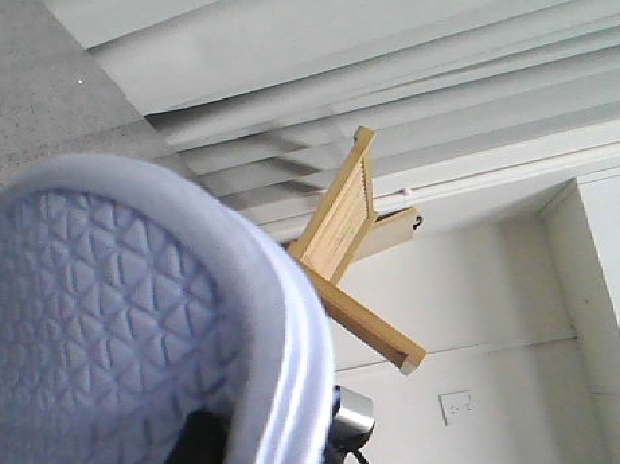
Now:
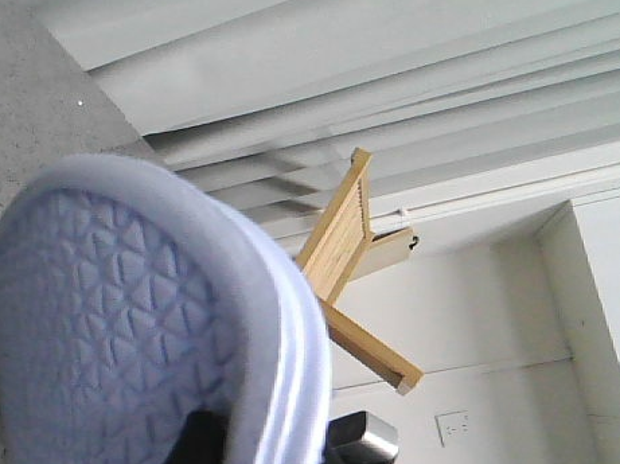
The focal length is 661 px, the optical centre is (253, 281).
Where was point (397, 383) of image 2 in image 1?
[401, 363]
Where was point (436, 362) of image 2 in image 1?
[440, 341]
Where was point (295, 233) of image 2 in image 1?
[297, 214]
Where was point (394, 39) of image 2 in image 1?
[398, 14]
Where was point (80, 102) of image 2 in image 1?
[80, 81]
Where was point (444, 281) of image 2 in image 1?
[448, 261]
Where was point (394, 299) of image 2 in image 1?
[398, 279]
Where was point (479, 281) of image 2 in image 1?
[483, 261]
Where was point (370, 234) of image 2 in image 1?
[373, 214]
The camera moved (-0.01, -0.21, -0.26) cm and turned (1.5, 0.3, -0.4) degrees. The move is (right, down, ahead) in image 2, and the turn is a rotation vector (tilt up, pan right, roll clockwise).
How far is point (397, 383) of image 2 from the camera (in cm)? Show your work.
In image 1: (401, 363)
Lens distortion: small
Corrected for the turn = (401, 363) rotated by (-1.5, -0.3, 0.4) degrees = (397, 382)
Shift in y = 382 - 383 = -1 px, too small to triangulate
Depth ≈ 90.1 cm
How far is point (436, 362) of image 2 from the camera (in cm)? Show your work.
In image 1: (440, 341)
Lens distortion: small
Corrected for the turn = (440, 341) rotated by (-1.5, -0.3, 0.4) degrees = (436, 360)
Shift in y = 360 - 362 = -2 px, too small to triangulate
Depth ≈ 185.3 cm
